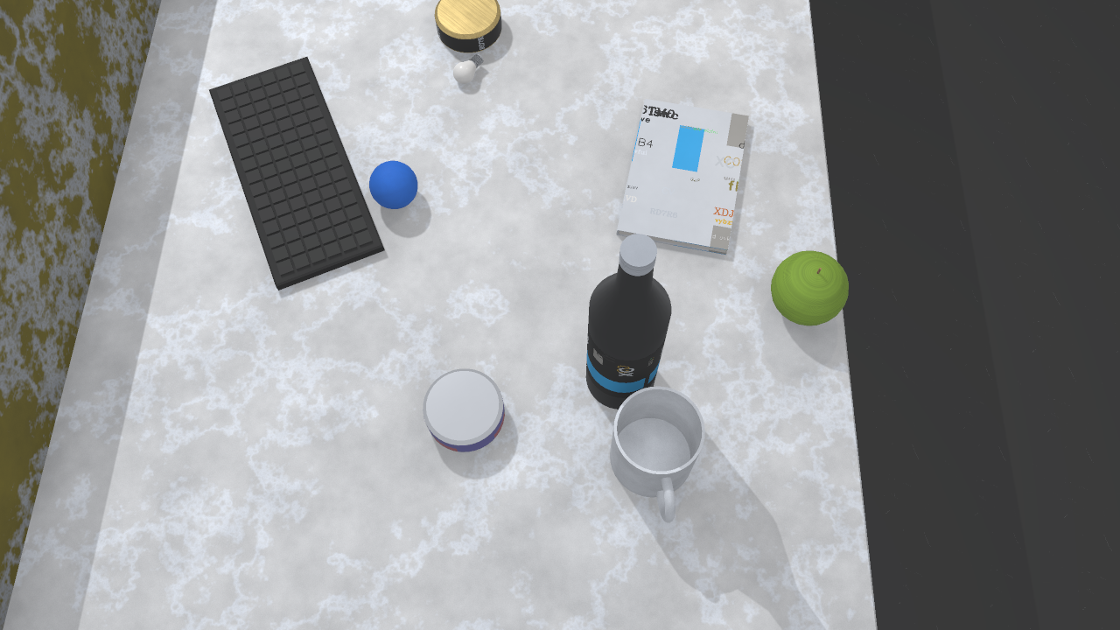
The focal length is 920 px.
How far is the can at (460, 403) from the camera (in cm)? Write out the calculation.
Real size ≈ 8.9 cm
Endpoints: (445, 373), (482, 447)
Size in pixels = √((482 - 445)² + (447 - 373)²) = 83 px
Distance = focal length · real size / size in pixels = 920 · 8.9 / 83 = 98.7 cm
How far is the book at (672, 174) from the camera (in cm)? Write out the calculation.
Real size ≈ 13.1 cm
Endpoints: (630, 167), (738, 185)
Size in pixels = √((738 - 630)² + (185 - 167)²) = 109 px
Distance = focal length · real size / size in pixels = 920 · 13.1 / 109 = 110.6 cm
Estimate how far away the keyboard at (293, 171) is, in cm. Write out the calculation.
Real size ≈ 12.9 cm
Endpoints: (243, 190), (345, 152)
Size in pixels = √((345 - 243)² + (190 - 152)²) = 109 px
Distance = focal length · real size / size in pixels = 920 · 12.9 / 109 = 108.9 cm
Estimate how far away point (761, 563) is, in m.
0.938
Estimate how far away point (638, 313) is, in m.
0.807
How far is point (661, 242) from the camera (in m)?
1.085
